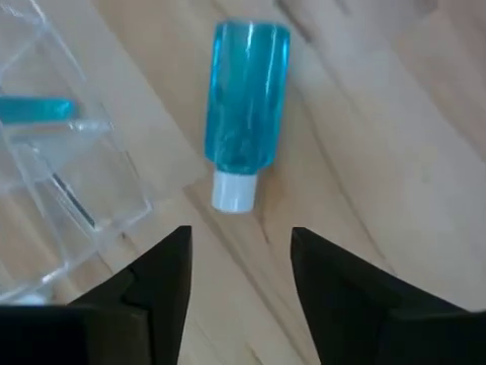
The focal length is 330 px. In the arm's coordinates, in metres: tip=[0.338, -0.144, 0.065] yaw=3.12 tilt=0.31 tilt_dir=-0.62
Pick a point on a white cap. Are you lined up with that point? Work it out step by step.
White cap: at (234, 187)
Spot straight below the gripper: (265, 193)
Error right in the picture ≈ -0.013 m
Error up in the picture ≈ 0.007 m
Picture right, in the arm's axes = (cos(yaw), sin(yaw)) = (cos(3.12), sin(3.12)) = (-1.000, 0.022)
Picture up, in the arm's axes = (-sin(yaw), cos(yaw)) = (-0.022, -1.000)
Move = error right × picture right + error up × picture up = -0.013 × (-1.000, 0.022) + 0.007 × (-0.022, -1.000) = (0.013, -0.007) m
Target = tip + move = (0.338, -0.144) + (0.013, -0.007) = (0.351, -0.151) m
Length of the move = √(0.013² + (-0.007)²) = 0.015 m
Lined up (within 0.02 m)? 0.015 < 0.02, so yes
